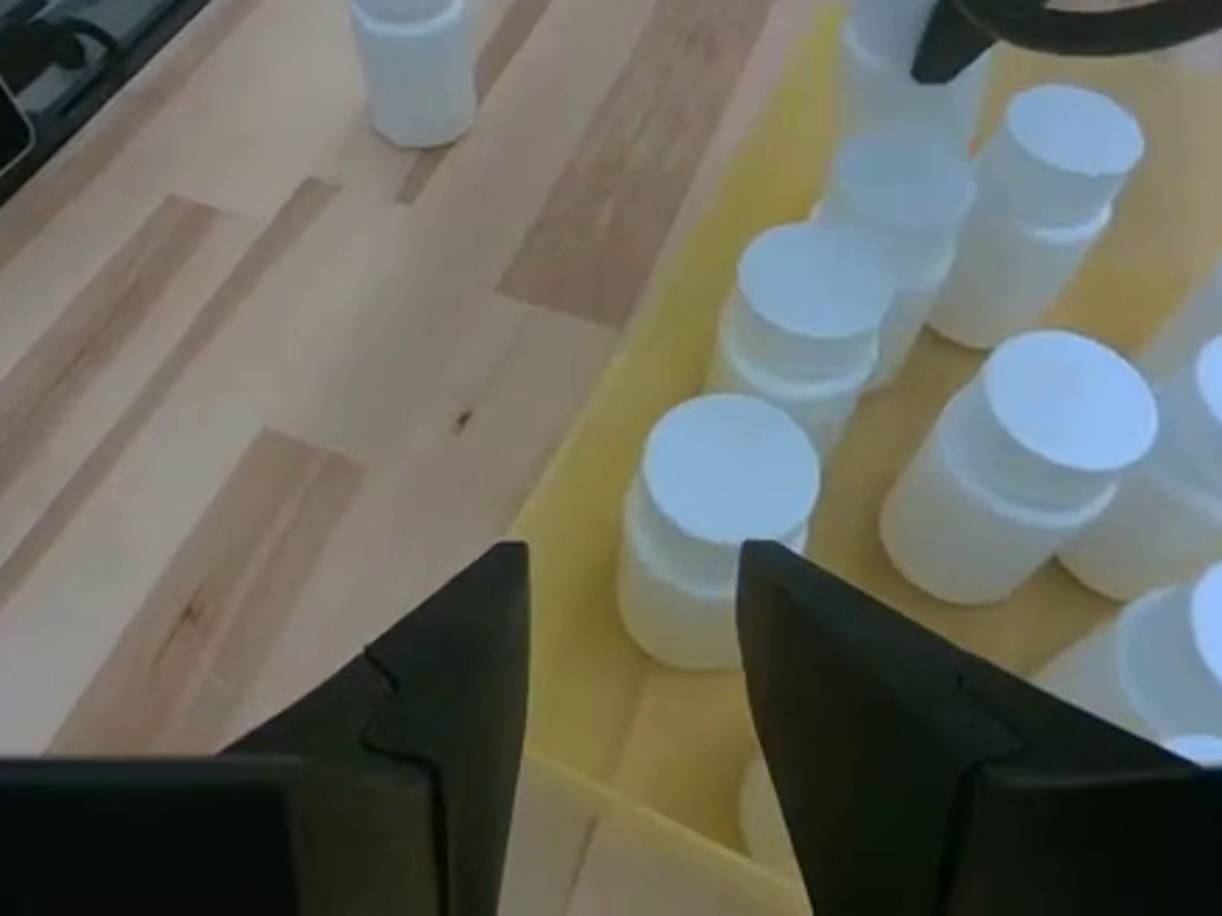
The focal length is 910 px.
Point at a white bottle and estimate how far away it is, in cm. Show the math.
Location: (413, 29)
Opposite edges: (358, 40), (465, 21)
Apparent span = sqrt((465 - 358)^2 + (40 - 21)^2) = 109 px
Real span: about 3.7 cm
Depth = focal length * real span / apparent span = 910 * 3.7 / 109 = 30.9 cm
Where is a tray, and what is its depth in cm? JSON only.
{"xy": [641, 736], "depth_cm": 22.2}
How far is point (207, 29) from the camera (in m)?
0.383
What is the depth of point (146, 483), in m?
0.264
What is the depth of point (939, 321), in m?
0.282
